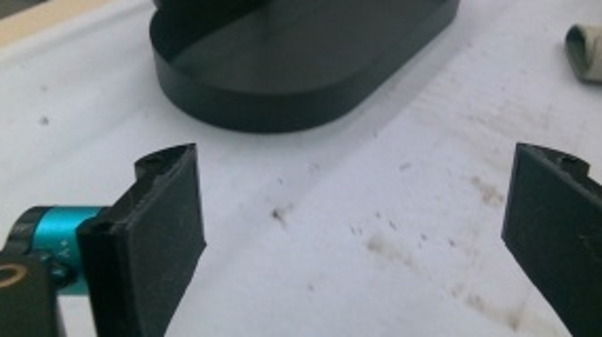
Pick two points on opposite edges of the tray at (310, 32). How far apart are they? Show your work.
True span ≈ 21.8 cm
Opposite edges: (150, 25), (438, 34)
Span in pixels = √((438 - 150)² + (34 - 25)²) = 288 px
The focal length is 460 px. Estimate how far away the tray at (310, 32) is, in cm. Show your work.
Distance = focal length × true span / span in pixels = 460 × 21.8 / 288 = 34.8 cm
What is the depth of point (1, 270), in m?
0.065
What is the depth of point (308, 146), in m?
0.272
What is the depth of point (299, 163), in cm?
26.2
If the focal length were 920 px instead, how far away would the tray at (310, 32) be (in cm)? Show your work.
Distance = focal length × true span / span in pixels = 920 × 21.8 / 288 = 69.6 cm
